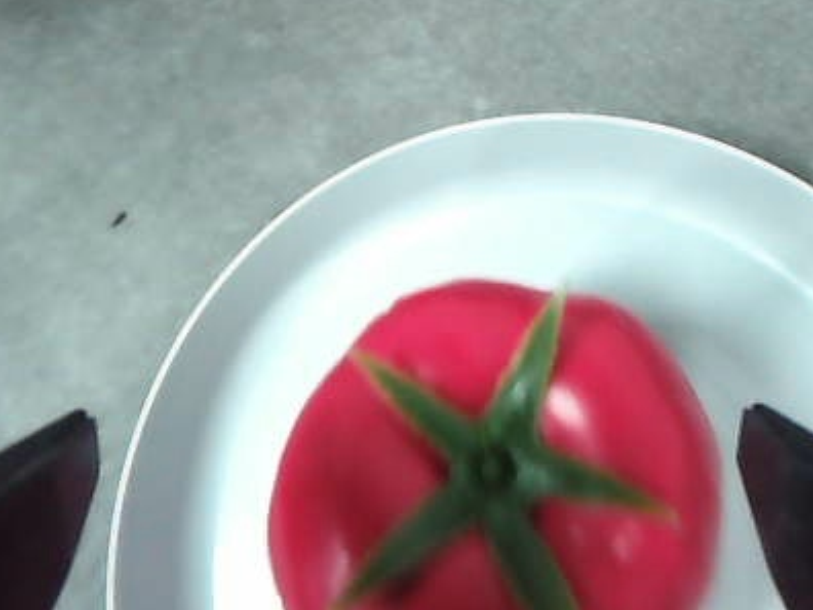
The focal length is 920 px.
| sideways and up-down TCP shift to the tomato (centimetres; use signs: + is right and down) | [1.1, 2.0] |
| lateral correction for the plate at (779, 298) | right |
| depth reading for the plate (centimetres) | 20.0 |
